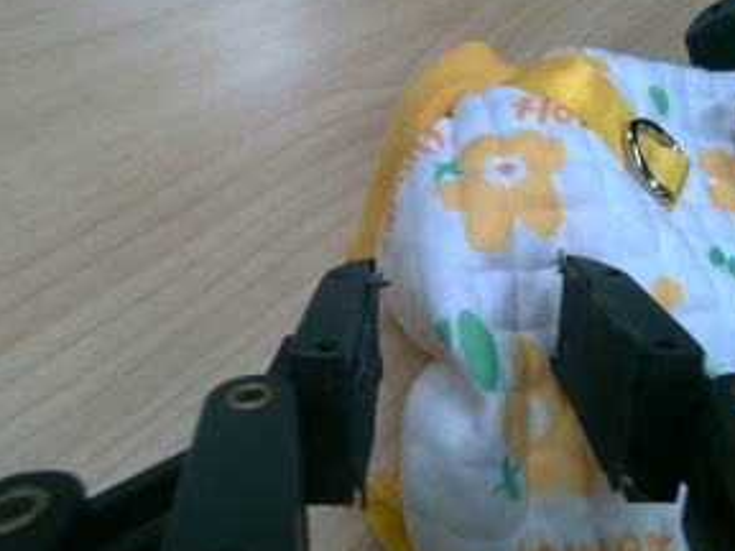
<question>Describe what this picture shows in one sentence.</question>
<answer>Black gripper fingers are positioned around a white quilted fabric item with a floral print and yellow trim, lying on a light wood-grain surface.</answer>
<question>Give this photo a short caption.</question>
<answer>Gripper reaching for floral quilted fabric</answer>
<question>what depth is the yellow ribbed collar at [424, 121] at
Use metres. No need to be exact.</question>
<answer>about 0.13 m</answer>
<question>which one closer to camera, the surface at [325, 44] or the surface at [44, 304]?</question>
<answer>the surface at [44, 304]</answer>
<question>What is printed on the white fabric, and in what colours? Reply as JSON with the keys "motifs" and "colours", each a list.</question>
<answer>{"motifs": ["flowers", "leaves", "lettering"], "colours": ["orange", "green"]}</answer>
